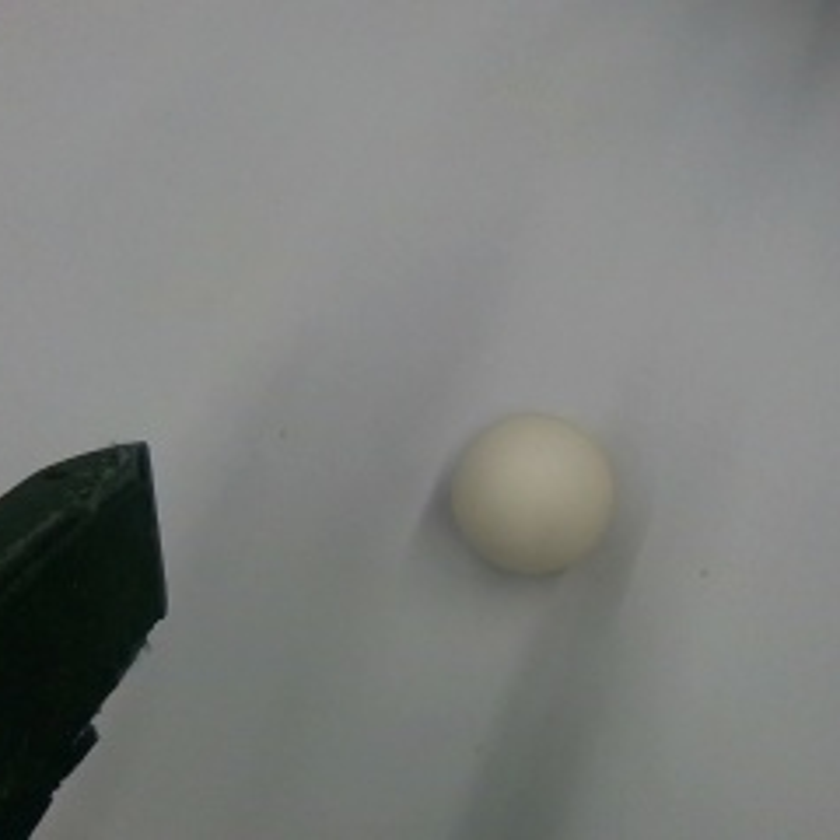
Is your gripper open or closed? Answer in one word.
Open

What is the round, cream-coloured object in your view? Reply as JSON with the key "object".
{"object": "ball"}

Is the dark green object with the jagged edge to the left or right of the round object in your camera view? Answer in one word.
Left

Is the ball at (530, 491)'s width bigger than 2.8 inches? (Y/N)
N

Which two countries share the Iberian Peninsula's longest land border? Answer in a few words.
Spain and Portugal

